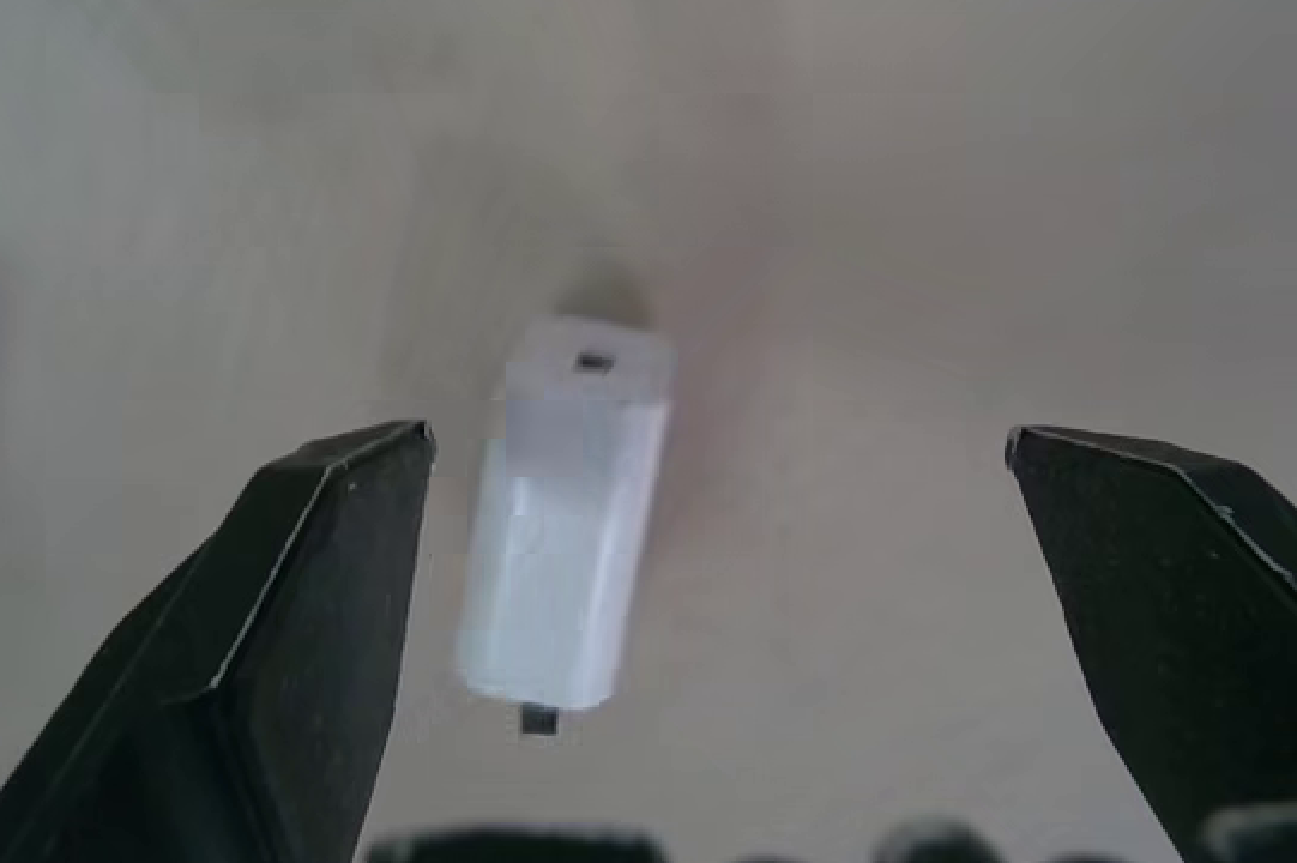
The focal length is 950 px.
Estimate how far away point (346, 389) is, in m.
0.149
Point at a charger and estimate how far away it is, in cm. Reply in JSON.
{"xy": [566, 504], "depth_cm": 12.8}
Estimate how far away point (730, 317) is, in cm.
14.6
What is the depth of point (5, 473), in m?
0.150
